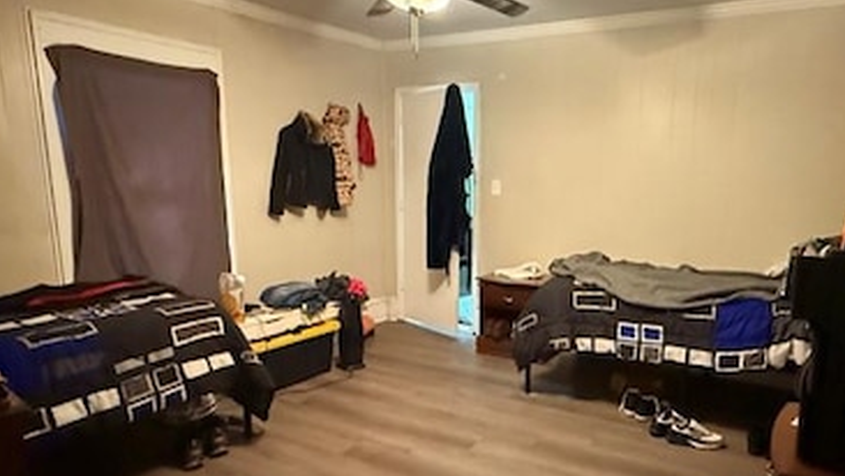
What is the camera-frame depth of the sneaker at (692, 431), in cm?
321.5
